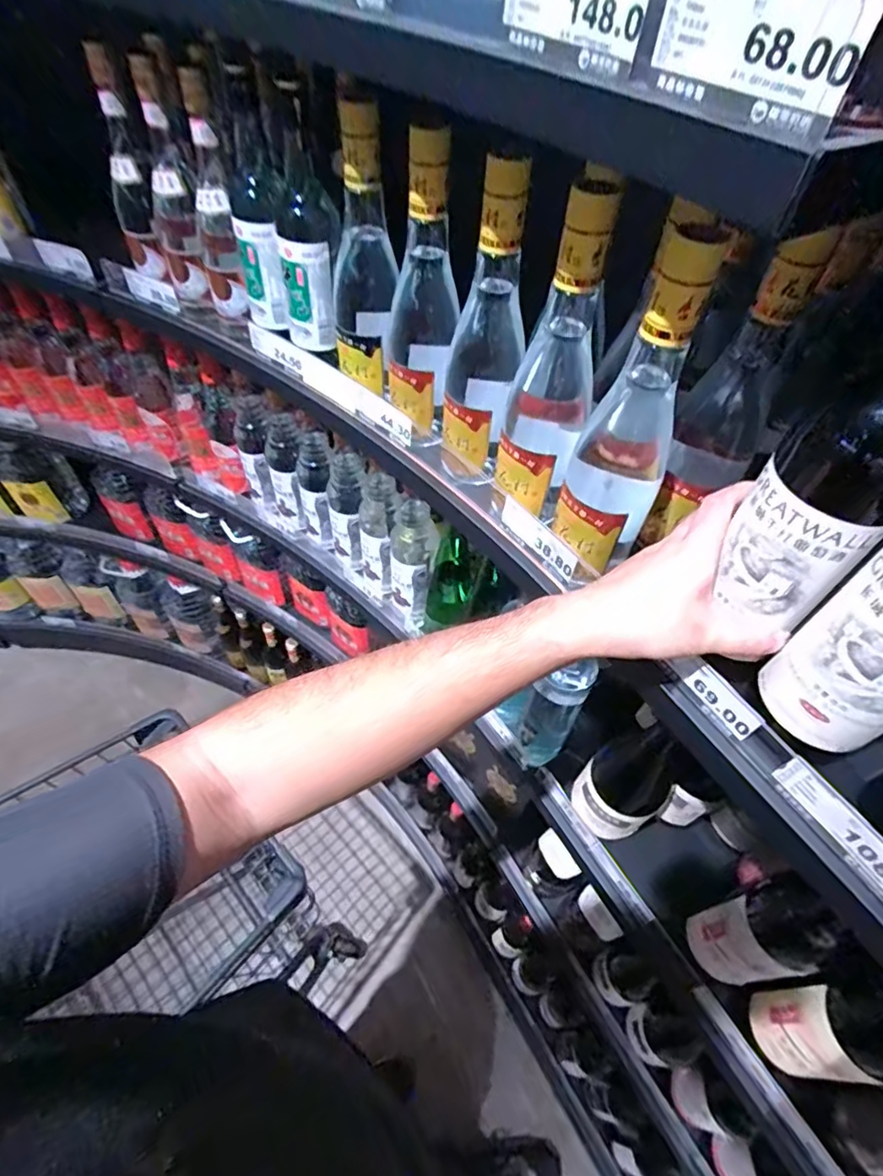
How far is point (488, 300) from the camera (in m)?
0.444
